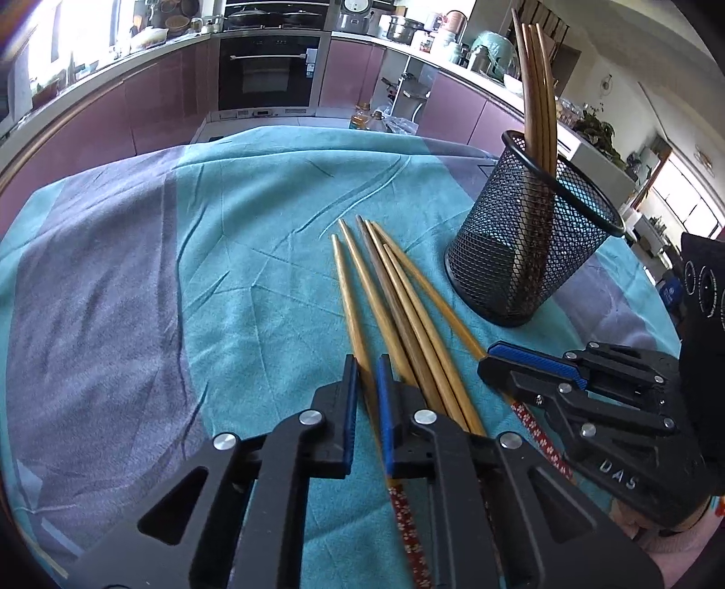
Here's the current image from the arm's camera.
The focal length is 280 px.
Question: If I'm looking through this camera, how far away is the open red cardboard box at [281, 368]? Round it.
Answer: I can't answer that: there isn't an open red cardboard box in the photo.

Question: Depth of the spot at pixel [558, 470] from the viewer? Roughly is fine.
Answer: 47 millimetres

Question: What's farther from the viewpoint: the spot at pixel [558, 171] or the spot at pixel [369, 478]?
Answer: the spot at pixel [558, 171]

Question: What's the camera's distance to the teal cloth at [254, 281]? Roughly is fine.
Answer: 142 millimetres

